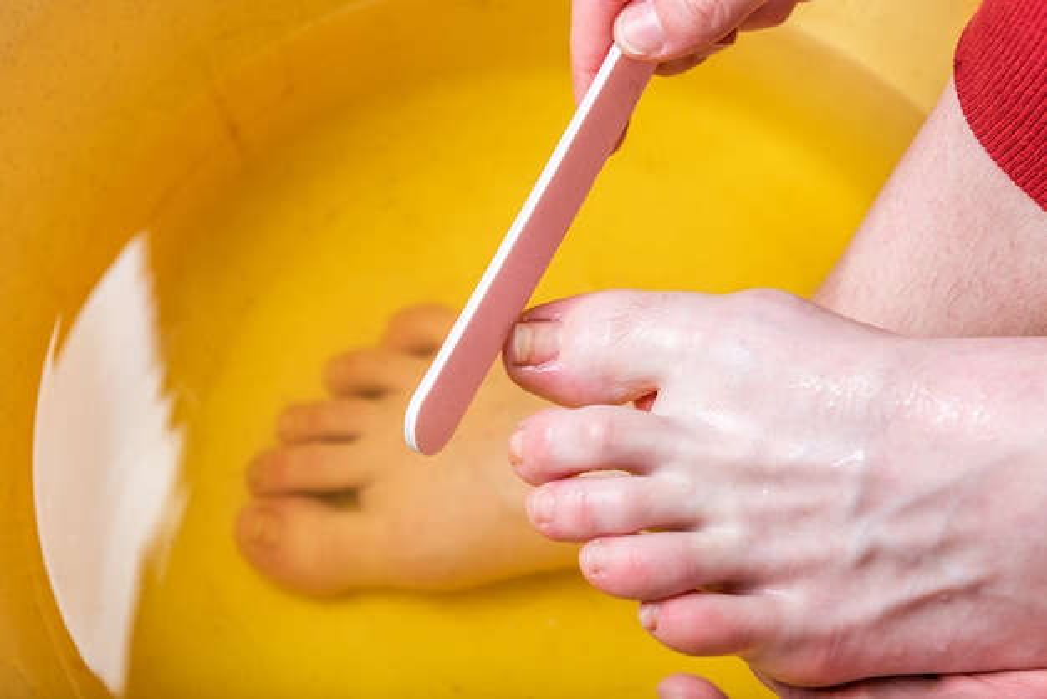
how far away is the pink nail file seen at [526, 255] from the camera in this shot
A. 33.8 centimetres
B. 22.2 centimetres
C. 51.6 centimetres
C. 51.6 centimetres
